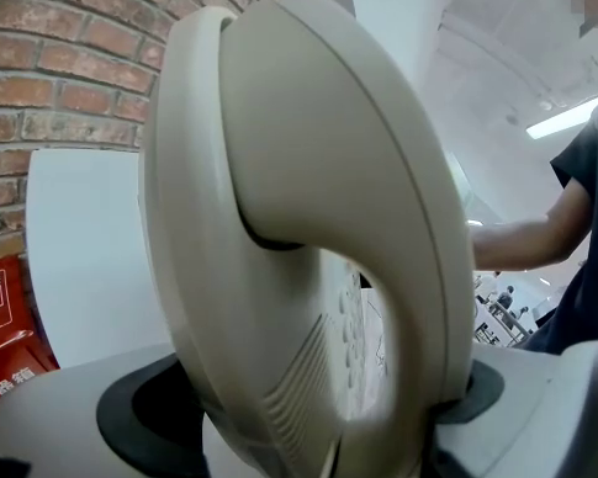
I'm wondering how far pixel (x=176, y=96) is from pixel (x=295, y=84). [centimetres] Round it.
They're about 4 cm apart.
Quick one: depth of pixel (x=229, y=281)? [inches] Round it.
The depth is 2 in.
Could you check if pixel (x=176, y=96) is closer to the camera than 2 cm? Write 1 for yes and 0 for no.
0
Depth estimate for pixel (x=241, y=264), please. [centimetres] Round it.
It's roughly 5 cm from the lens.
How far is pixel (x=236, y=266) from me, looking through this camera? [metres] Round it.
I'd say 0.05 m.
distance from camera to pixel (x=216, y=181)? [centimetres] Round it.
5 cm or so.
